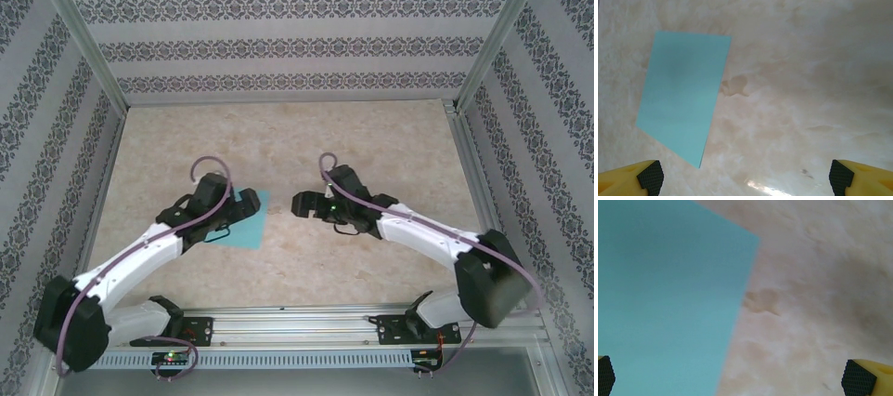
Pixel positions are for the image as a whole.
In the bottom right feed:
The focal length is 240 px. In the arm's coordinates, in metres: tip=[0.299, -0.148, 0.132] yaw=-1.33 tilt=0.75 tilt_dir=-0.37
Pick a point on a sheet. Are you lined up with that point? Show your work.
Sheet: pixel (640, 293)
Spot straight below the gripper: (661, 341)
Gap right in the image ~ -0.019 m
Gap up in the image ~ 0.040 m
Image right, in the arm's axes = (cos(yaw), sin(yaw)) = (cos(-1.33), sin(-1.33)) = (0.238, -0.971)
Image up, in the arm's axes = (-sin(yaw), cos(yaw)) = (0.971, 0.238)
Move = gap right * image right + gap up * image up = -0.019 * (0.238, -0.971) + 0.040 * (0.971, 0.238) = (0.034, 0.028) m
Target = tip + move = (0.299, -0.148) + (0.034, 0.028) = (0.333, -0.120) m
Length of the move = sqrt(0.034**2 + 0.028**2) = 0.044 m
Lined up (within 0.02 m)? 0.044 >= 0.02, so no
